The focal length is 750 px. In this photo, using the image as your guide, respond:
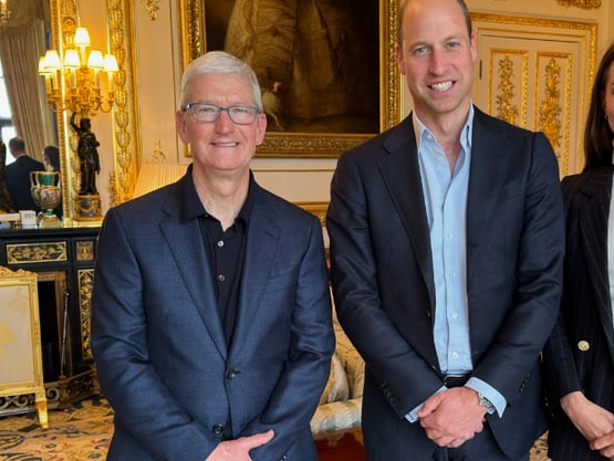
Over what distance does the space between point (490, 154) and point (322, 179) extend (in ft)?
14.2

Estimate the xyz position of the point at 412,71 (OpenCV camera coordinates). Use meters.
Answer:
(0.23, -0.35, 1.65)

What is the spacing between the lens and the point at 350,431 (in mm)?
2537

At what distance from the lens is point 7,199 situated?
5079mm

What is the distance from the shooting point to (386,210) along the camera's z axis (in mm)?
1691

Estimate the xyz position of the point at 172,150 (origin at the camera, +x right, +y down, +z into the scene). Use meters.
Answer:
(-0.95, -0.56, 5.53)

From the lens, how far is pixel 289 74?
19.2ft

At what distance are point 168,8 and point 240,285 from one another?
170 inches

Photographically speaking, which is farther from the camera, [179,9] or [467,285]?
[179,9]

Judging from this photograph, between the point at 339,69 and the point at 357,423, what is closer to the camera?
the point at 357,423

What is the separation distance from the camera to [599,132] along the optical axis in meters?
1.72

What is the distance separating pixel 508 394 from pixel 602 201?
0.49 m

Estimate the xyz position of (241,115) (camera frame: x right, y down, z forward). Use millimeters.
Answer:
(-130, -232, 1567)

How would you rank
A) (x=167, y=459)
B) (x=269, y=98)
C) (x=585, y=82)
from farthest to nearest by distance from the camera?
1. (x=585, y=82)
2. (x=269, y=98)
3. (x=167, y=459)

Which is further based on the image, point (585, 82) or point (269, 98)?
point (585, 82)

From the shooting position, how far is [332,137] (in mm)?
5975

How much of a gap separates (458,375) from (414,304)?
0.19 meters

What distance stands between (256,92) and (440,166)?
44 cm

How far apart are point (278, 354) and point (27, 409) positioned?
3638 millimetres

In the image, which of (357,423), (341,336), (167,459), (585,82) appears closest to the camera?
(167,459)

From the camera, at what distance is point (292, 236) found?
1632 millimetres

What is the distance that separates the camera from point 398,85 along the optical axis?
619cm

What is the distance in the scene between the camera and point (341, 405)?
2.61m
